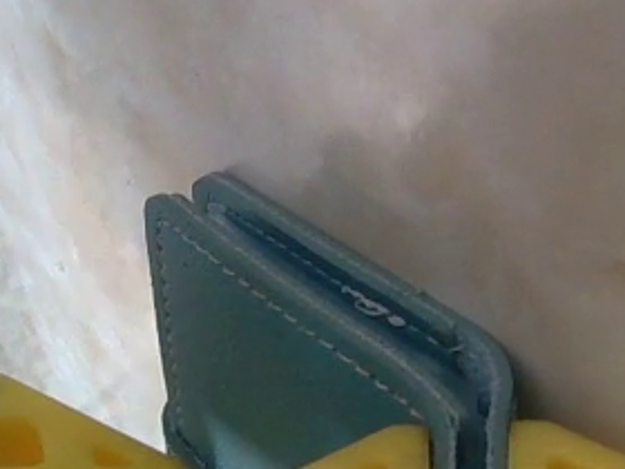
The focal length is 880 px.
Q1. Between the point at (568, 425) and the point at (351, 436), how far is it in inches? Use a full sentence.
A1. A string stretched from the point at (351, 436) to the point at (568, 425) would measure 1.0 in.

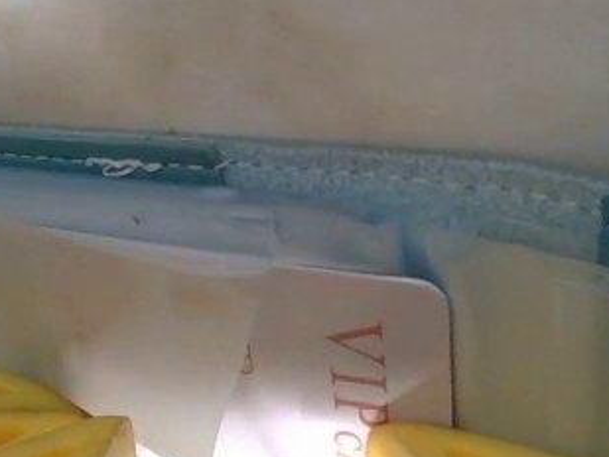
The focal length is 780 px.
Q2. Between the point at (353, 337) and the point at (99, 144), how far is it in inches? Use a full sentence.
A2. A string stretched from the point at (99, 144) to the point at (353, 337) would measure 1.5 in.

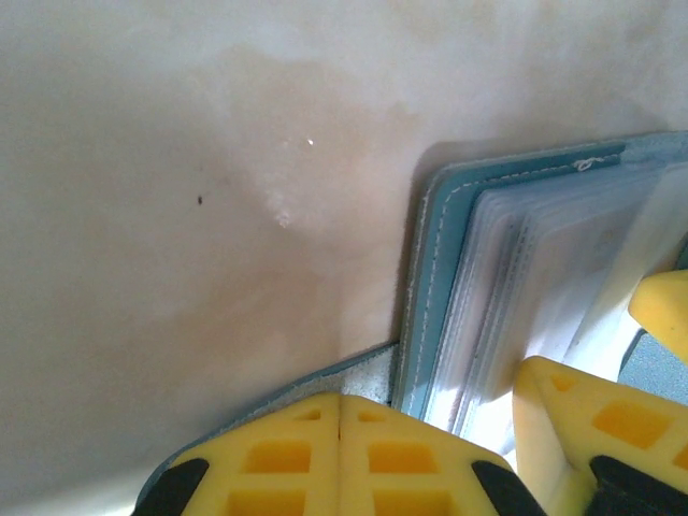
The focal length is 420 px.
Q3. Between the point at (491, 115) and the point at (560, 37), how far is it in inches? Use a full sentence.
A3. A string stretched from the point at (560, 37) to the point at (491, 115) would measure 0.7 in.

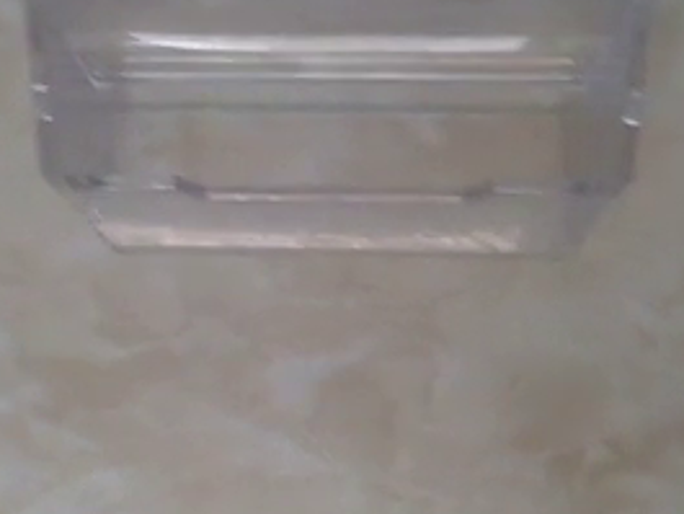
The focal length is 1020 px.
Q4. Between the point at (445, 466) and the point at (96, 473), how far is it in inches? Use a full sentence.
A4. A string stretched from the point at (96, 473) to the point at (445, 466) would measure 3.2 in.

